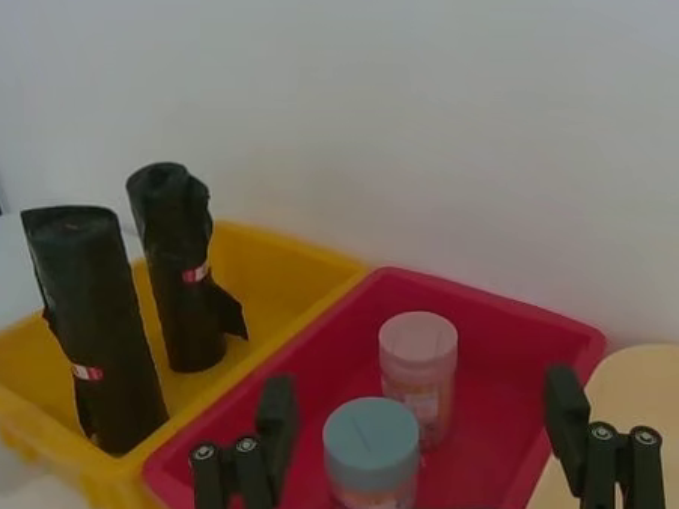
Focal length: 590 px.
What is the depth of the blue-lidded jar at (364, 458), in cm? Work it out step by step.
Physical size ≈ 4.6 cm
Edges: (325, 458), (419, 458)
Apparent size = 419 − 325 = 94 px
Distance from the camera = focal length × physical size / apparent size = 590 × 4.6 / 94 = 28.9 cm
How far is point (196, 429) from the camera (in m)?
0.321
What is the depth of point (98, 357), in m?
0.348
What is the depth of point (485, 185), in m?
0.406
